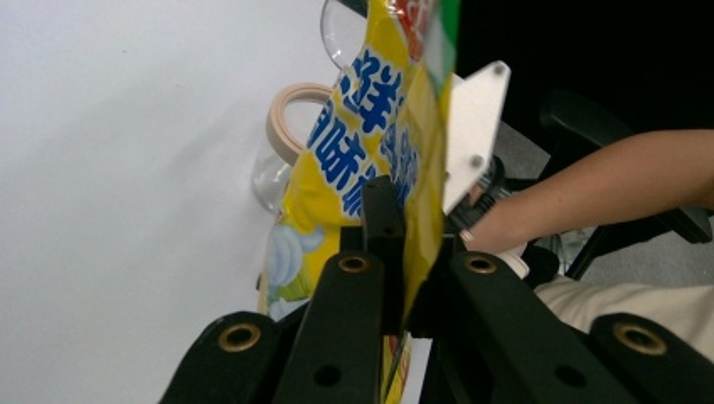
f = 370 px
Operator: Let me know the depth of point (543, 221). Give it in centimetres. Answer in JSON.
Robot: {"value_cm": 31.1}
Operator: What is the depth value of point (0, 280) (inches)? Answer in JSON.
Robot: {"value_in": 9.0}
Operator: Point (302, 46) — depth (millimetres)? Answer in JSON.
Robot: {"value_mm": 450}
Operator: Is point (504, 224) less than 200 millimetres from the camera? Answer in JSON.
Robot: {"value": false}
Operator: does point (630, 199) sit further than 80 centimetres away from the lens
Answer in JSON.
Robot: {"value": false}
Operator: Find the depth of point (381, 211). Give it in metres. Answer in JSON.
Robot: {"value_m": 0.096}
